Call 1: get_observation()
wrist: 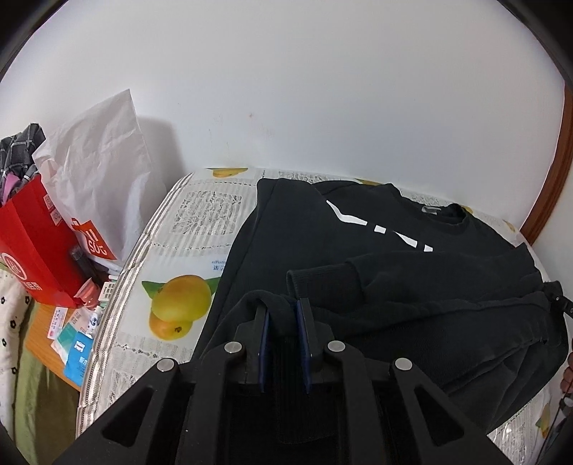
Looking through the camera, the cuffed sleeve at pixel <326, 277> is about 16.0 cm away.
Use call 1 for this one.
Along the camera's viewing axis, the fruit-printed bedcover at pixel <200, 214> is 25.4 cm out.
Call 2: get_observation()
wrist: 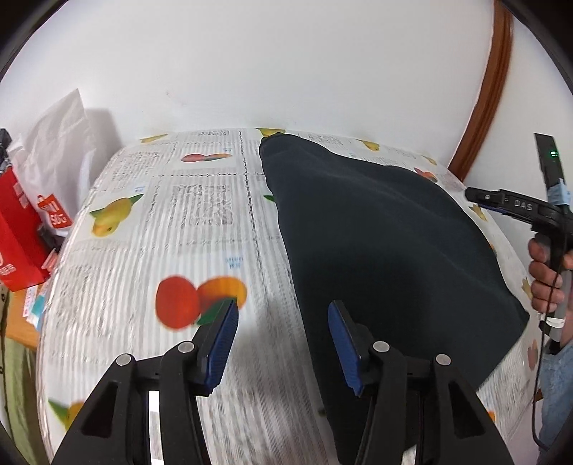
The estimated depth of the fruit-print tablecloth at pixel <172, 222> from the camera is 22.5 cm.
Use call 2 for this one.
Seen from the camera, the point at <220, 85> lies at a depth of 32.8 cm.
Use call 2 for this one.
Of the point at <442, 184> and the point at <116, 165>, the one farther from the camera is the point at <442, 184>.
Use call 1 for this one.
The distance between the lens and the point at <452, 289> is 18.7 cm.
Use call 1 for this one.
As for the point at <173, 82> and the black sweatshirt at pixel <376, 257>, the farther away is the point at <173, 82>.
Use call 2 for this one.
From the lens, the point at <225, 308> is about 10.4 cm away.
